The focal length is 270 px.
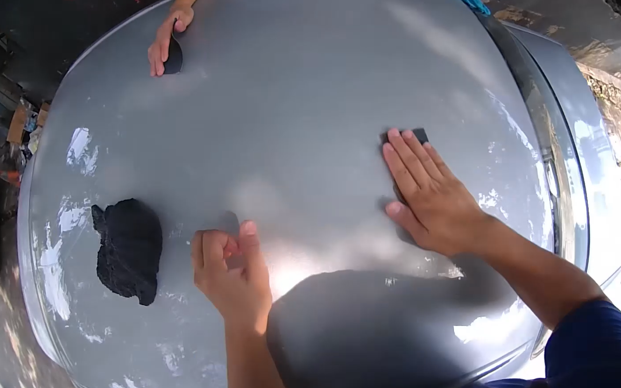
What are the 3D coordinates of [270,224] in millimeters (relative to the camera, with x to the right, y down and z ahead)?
(-53, 40, 361)

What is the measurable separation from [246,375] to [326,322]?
0.129 metres

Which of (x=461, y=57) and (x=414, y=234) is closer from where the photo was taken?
(x=414, y=234)

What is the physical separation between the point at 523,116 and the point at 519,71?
499 mm

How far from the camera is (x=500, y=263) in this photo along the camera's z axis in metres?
0.264

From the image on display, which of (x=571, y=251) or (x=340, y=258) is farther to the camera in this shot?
(x=571, y=251)

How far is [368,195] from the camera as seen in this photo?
1.139 ft

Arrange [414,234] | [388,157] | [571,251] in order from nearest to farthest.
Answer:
[414,234], [388,157], [571,251]

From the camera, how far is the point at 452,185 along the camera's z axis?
319 mm

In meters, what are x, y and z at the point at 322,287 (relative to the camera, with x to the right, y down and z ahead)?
(0.013, 0.120, 0.337)

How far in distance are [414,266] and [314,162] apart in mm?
193

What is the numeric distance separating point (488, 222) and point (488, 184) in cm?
14.1

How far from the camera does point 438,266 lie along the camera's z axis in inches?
13.31

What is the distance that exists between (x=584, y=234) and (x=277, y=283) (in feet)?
3.424

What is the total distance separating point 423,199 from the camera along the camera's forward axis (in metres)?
0.320

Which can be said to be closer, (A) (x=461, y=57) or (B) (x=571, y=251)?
(A) (x=461, y=57)

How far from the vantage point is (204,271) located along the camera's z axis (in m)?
0.275

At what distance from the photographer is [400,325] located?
12.76 inches

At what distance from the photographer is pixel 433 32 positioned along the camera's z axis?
0.395 metres

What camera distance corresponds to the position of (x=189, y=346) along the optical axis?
1676mm

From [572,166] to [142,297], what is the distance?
1248 millimetres

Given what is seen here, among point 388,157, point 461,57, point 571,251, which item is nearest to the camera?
point 388,157

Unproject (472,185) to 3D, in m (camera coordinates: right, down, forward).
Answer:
(0.252, -0.017, 0.374)
